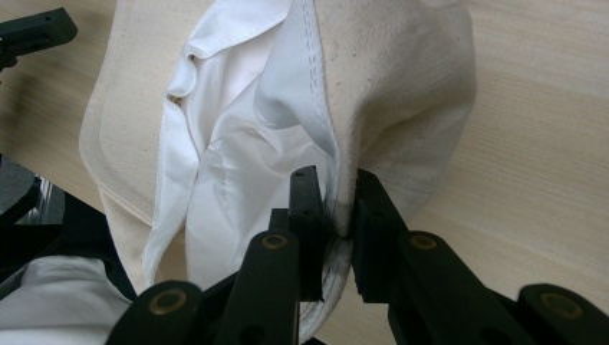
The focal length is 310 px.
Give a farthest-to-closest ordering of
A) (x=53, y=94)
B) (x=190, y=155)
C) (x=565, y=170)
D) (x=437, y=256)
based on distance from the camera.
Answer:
(x=53, y=94), (x=190, y=155), (x=565, y=170), (x=437, y=256)

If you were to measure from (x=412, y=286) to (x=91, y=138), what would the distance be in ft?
0.895

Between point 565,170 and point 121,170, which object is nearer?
point 565,170

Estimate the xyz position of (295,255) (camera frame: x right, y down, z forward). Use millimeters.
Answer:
(-2, 18, 67)

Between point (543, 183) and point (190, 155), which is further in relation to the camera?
point (190, 155)

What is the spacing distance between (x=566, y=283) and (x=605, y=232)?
0.031 metres

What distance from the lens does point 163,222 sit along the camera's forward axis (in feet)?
0.704

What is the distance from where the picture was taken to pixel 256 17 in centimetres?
18.8

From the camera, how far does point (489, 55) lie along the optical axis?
0.158m

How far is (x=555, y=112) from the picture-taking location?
0.494 feet

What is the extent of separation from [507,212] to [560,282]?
0.042 meters

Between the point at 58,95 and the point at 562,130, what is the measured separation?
0.366 metres

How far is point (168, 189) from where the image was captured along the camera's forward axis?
217 mm

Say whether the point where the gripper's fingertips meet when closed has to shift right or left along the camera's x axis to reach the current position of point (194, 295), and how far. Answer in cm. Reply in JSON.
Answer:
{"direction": "left", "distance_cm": 2.9}

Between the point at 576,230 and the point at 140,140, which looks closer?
the point at 576,230

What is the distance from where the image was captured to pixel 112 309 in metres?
0.291

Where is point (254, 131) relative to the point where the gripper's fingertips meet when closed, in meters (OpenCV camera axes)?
(-0.039, -0.031, 0.078)

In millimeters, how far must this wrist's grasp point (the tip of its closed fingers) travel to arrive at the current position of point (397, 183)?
67

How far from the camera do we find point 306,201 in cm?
8.5

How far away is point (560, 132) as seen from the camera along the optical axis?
15.0cm

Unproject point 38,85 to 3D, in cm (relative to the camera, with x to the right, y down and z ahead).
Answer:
(-24.1, -7.9, 28.1)

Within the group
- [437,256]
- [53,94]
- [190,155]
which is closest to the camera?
[437,256]

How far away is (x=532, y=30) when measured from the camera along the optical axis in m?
0.150

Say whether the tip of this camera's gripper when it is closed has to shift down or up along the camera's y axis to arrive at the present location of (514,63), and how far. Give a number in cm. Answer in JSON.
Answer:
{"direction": "up", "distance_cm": 6.0}

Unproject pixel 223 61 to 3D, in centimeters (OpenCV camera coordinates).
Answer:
(-5.2, -7.1, 20.0)

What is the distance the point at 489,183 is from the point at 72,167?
0.319 m

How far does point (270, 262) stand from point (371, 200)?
3.4cm
